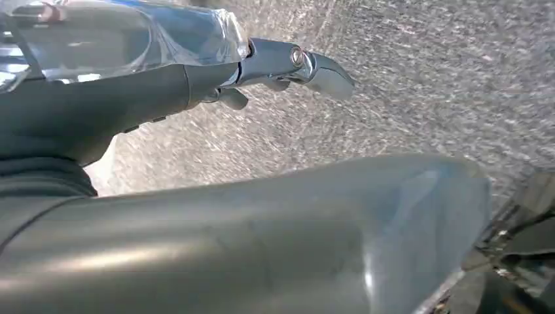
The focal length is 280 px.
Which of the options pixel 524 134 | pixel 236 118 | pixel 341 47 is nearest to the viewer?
pixel 524 134

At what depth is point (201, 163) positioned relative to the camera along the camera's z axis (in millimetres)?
362

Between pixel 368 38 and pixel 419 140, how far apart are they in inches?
3.40

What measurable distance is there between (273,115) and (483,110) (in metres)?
0.171

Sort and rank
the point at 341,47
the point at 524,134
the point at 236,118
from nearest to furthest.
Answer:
the point at 524,134 < the point at 341,47 < the point at 236,118

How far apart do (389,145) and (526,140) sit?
78mm

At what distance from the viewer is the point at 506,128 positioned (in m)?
0.167

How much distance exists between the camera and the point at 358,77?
0.220m

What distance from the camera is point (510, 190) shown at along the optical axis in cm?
16.7

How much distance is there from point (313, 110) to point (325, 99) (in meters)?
0.015

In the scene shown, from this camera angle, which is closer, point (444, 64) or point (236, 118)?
point (444, 64)

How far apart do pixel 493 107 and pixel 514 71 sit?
2.2 cm

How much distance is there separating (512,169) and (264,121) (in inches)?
7.97

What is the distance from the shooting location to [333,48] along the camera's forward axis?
0.756 feet

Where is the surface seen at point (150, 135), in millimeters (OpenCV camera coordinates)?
(-216, -43, 452)

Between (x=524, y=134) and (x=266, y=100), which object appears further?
(x=266, y=100)

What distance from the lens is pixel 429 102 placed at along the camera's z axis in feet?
0.629

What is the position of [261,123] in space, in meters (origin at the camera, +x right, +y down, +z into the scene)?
(-0.024, -0.039, 0.290)

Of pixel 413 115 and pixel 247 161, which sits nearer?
pixel 413 115

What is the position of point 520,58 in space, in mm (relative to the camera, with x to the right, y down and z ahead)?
(137, -60, 162)

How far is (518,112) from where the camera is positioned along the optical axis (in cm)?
16.4

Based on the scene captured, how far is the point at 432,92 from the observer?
0.190 metres

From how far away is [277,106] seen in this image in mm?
275
